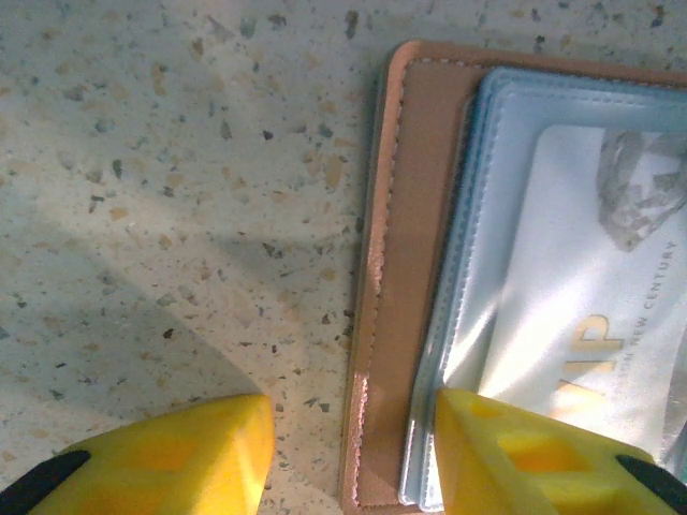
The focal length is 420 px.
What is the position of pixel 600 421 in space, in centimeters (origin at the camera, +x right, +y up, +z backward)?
(6.5, -4.1, -10.4)

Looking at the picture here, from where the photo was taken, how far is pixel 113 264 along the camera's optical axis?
0.246ft

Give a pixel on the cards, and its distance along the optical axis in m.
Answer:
(580, 323), 0.089 m

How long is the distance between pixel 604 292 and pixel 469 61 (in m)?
0.055

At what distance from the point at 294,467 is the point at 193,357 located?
3.7 cm

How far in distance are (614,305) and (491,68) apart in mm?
57

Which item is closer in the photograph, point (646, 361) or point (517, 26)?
point (517, 26)

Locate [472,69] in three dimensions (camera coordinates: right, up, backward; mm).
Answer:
(22, 32, -71)

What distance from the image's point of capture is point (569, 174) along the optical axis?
76mm

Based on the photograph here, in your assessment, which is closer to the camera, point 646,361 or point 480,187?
point 480,187

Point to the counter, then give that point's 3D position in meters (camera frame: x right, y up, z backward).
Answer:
(162, 161), at (-0.031, 0.016, -0.071)

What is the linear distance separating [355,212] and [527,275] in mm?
36

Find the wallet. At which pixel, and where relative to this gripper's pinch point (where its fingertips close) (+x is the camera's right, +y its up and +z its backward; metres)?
[392, 215], offset (0.008, 0.042, 0.015)

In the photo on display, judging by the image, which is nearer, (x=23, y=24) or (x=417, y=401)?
(x=23, y=24)

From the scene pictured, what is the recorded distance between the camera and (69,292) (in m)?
0.075

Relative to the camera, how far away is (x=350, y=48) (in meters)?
0.070

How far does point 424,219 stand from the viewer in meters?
0.078

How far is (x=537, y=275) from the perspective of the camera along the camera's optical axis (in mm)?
82

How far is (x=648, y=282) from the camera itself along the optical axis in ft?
0.288

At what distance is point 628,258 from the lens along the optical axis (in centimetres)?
8.4
